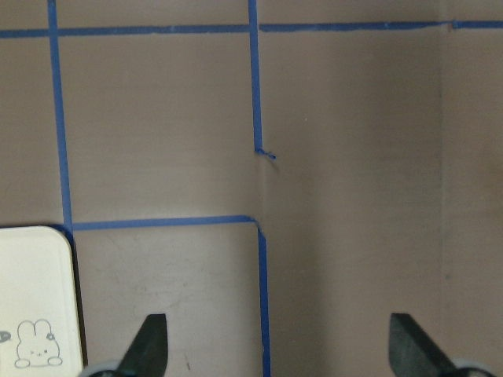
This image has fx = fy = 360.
The small rabbit drawing at (37, 347): lateral and vertical shift needed to align the TCP? Round it. Tell me briefly.
Answer:
Roughly 11 in to the left and 7 in down.
Would the gripper still be short of the small rabbit drawing at (37, 347) after advancing 4.8 in in the direction it points? Write 1 for yes and 0 for no.
Answer:
1
